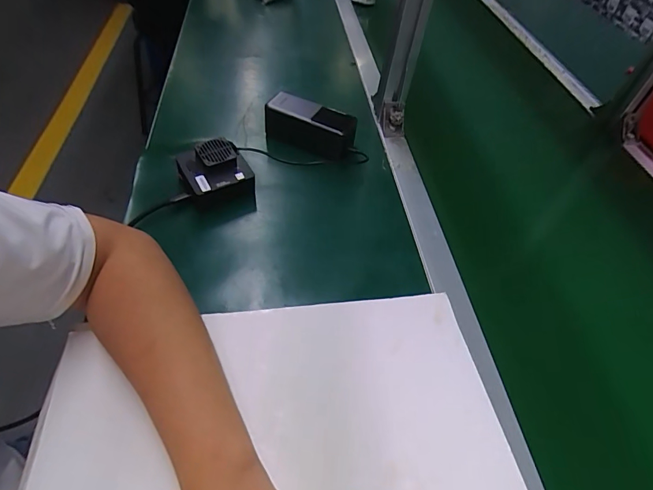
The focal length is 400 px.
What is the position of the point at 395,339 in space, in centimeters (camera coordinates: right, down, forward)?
(6.9, 9.5, 40.1)

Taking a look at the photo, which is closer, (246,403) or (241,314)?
(246,403)

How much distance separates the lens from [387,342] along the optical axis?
39.9 cm

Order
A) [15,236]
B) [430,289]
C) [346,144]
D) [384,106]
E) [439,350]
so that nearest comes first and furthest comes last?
[15,236] → [439,350] → [430,289] → [346,144] → [384,106]

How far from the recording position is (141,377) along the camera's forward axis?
311 millimetres

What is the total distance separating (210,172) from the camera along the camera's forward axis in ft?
1.56

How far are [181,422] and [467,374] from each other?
0.848 feet

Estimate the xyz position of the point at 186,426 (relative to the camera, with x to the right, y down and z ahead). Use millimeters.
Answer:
(-104, 134, 294)

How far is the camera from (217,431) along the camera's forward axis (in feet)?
0.98

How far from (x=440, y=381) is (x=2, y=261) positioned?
1.198 ft

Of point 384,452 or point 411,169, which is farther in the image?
point 411,169

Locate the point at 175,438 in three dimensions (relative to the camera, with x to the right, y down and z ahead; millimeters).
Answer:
(-111, 142, 293)

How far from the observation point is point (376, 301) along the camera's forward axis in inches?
16.83

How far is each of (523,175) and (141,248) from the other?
2.550 ft

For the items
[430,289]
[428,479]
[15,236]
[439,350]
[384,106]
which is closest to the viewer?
[15,236]

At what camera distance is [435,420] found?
0.36 metres

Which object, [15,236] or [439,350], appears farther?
[439,350]

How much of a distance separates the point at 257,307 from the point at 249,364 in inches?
2.46

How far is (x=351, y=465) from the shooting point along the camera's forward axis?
0.33 meters

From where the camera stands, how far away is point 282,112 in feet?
1.85

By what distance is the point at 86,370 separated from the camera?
0.35 meters

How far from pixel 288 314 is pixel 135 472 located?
183 mm

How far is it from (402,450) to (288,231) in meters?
0.27
